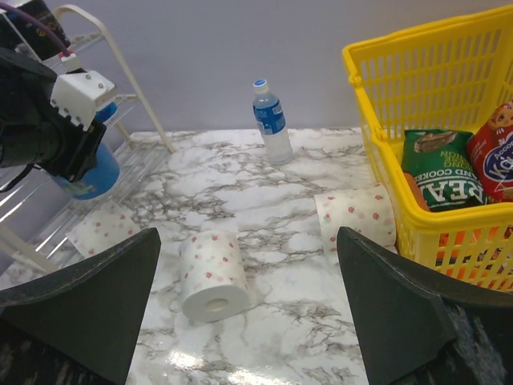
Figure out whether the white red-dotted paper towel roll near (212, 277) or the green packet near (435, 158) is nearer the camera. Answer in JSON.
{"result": "white red-dotted paper towel roll"}

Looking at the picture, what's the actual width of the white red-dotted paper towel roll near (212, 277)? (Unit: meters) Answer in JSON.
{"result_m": 0.100}

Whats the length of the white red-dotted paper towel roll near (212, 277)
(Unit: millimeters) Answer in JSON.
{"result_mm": 149}

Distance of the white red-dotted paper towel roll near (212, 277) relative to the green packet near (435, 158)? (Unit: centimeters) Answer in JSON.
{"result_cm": 44.1}

